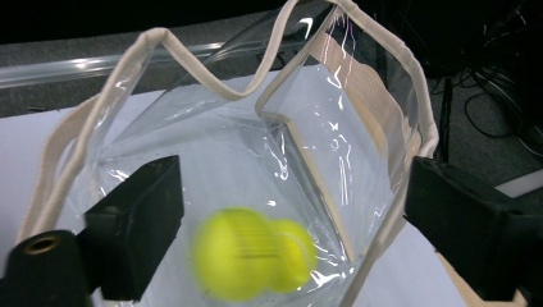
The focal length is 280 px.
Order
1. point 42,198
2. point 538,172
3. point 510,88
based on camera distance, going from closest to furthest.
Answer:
point 42,198
point 538,172
point 510,88

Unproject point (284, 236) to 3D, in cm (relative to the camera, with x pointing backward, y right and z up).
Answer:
(-25.0, 1.2, -7.4)

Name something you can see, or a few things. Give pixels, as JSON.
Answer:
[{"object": "blurred yellow tennis ball", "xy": [247, 255]}]

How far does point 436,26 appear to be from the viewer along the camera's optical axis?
4.195 ft

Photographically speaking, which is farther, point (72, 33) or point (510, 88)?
point (510, 88)

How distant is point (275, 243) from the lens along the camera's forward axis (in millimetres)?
244

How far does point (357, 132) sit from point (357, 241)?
0.146 meters

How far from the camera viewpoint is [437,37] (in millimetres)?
1310

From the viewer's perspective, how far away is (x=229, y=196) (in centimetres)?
32.1

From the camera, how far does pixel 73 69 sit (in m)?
1.073

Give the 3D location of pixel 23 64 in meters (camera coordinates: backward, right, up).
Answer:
(-1.045, -0.934, 0.335)

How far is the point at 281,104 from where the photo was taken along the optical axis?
37.5 centimetres

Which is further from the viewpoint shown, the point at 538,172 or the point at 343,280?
the point at 538,172

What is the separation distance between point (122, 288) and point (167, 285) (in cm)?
23.6

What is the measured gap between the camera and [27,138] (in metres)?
0.307

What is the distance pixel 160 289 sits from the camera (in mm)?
268

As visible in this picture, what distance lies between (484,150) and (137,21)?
5.318 feet

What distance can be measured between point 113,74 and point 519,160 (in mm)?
1681
